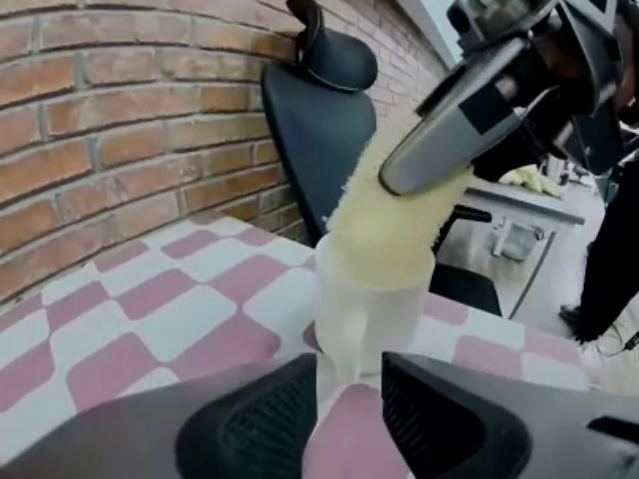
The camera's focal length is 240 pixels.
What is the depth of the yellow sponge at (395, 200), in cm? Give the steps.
Actual size ≈ 6.5 cm
Edge pixels: (349, 178), (442, 223)
Apparent size = √((442 - 349)² + (223 - 178)²) = 103 px
Depth = focal length × actual size / apparent size = 240 × 6.5 / 103 = 15.1 cm
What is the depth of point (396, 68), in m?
0.988
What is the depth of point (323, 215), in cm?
42.8
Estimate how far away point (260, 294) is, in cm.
25.1
